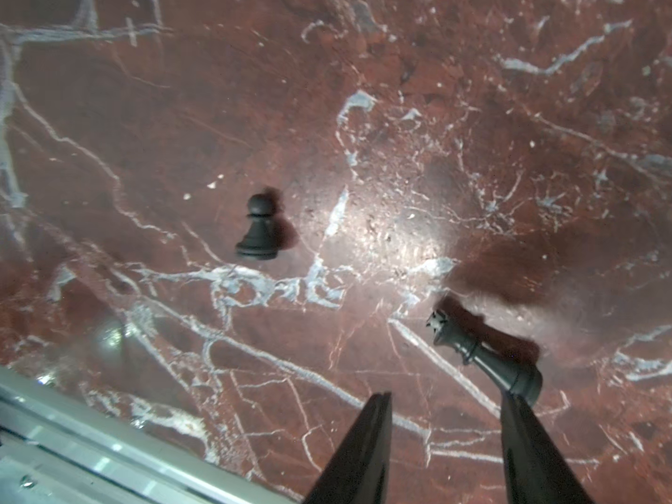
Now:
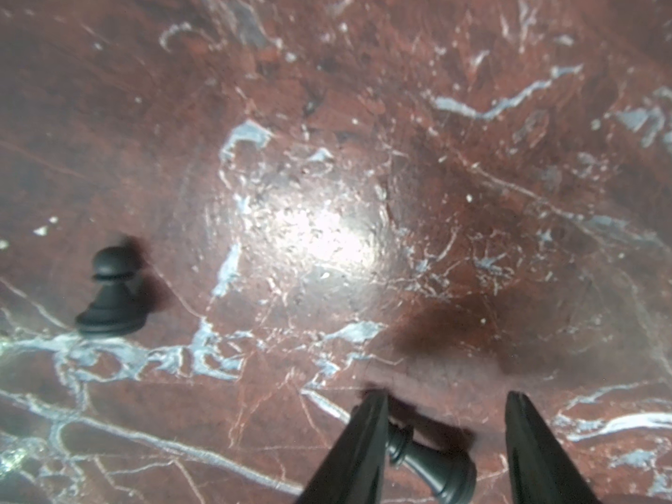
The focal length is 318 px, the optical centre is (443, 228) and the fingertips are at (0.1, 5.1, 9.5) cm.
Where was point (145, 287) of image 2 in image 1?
[277, 228]
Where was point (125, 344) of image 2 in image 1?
[259, 275]
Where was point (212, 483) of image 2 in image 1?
[314, 400]
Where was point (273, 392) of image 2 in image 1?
[366, 320]
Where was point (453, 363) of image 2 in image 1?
[517, 297]
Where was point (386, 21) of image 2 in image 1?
[465, 2]
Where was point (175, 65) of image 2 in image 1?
[310, 53]
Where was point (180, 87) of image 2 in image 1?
[313, 69]
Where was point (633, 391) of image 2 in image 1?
out of view
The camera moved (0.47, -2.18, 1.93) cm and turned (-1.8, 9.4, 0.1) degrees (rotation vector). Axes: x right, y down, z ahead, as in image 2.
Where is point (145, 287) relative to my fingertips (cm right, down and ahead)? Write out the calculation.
Same point in image 1: (277, 228)
Lens distortion: small
With the camera's turn undone = (277, 228) rotated by (1.8, -9.4, -0.1) degrees = (204, 218)
Disparity in y = 218 − 287 = -69 px
Pixels from centre = 218 − 228 = -10 px
Depth = (focal length × move down − pixels from centre × move ahead) / disparity = (318 × (-2.18) − (-10) × 1.93) / (-69) = (-693.24 − (-19.3)) / (-69) = -673.94 / (-69) = 9.8 cm
Right of the camera = (x − centre x) × depth / focal length = (145 − 443) × 9.8 / 318 = -9.2 cm
Down from the camera = (y − centre y) × depth / focal length = (287 − 228) × 9.8 / 318 = 1.8 cm
Offset = (right, down, depth) − fingertips = (-9.2, 1.8, 9.8) − (0.1, 5.1, 9.5) = (-9.3, -3.3, 0.3) cm
Is that point where the fingertips would close? no
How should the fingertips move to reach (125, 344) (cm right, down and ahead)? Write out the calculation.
Same point in image 1: (259, 275)
Lens distortion: small
With the camera's turn undone = (259, 275) rotated by (1.8, -9.4, -0.1) degrees = (182, 270)
Disparity in y = 270 − 344 = -74 px
Pixels from centre = 270 − 228 = 42 px
Depth = (focal length × move down − pixels from centre × move ahead) / disparity = (318 × (-2.18) − 42 × 1.93) / (-74) = (-693.24 − 81.06) / (-74) = -774.3 / (-74) = 10.5 cm
Right of the camera ≈ -10.5 cm
Down from the camera ≈ 3.6 cm
Offset = (right, down, depth) − fingertips = (-10.5, 3.6, 10.5) − (0.1, 5.1, 9.5) = (-10.6, -1.5, 1.0) cm
Is that point where the fingertips would close? no
